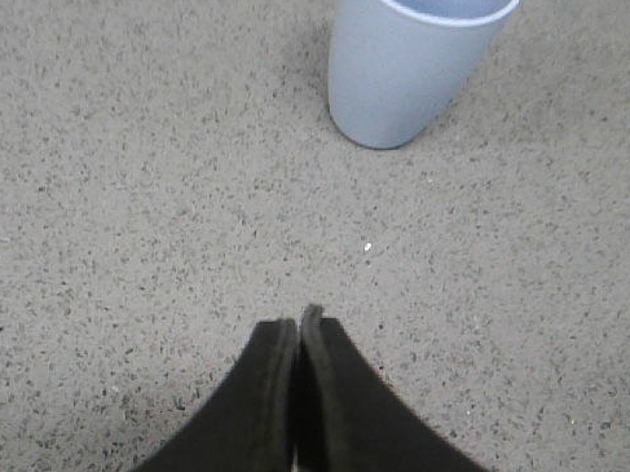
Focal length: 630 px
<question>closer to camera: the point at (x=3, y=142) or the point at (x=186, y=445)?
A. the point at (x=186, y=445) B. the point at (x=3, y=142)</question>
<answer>A. the point at (x=186, y=445)</answer>
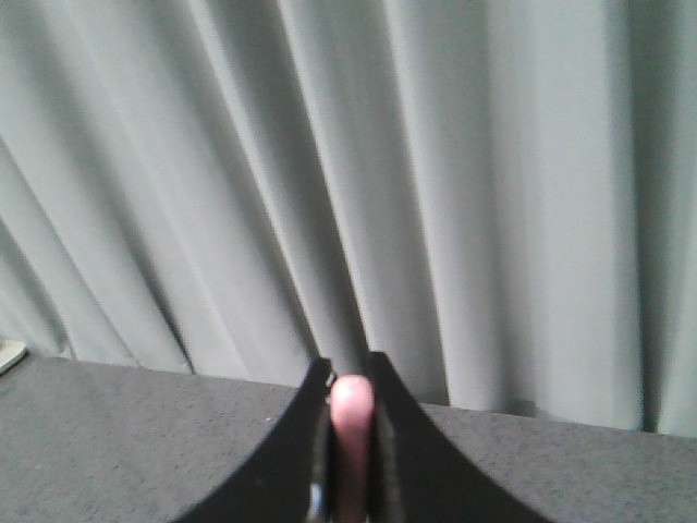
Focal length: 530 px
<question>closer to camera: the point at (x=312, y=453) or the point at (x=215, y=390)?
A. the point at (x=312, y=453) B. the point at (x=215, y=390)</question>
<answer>A. the point at (x=312, y=453)</answer>
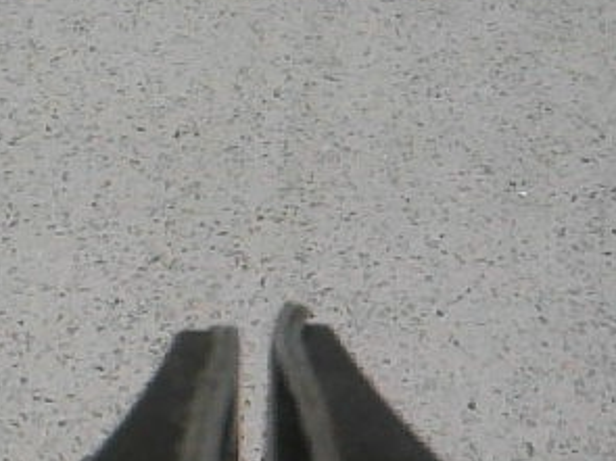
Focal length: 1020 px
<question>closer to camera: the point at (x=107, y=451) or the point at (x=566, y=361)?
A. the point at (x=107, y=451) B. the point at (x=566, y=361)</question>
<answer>A. the point at (x=107, y=451)</answer>
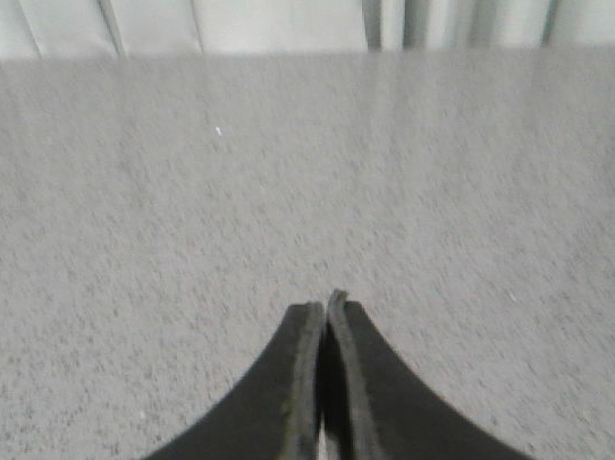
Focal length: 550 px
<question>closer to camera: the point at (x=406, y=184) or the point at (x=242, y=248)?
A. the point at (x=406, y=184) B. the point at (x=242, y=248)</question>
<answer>B. the point at (x=242, y=248)</answer>
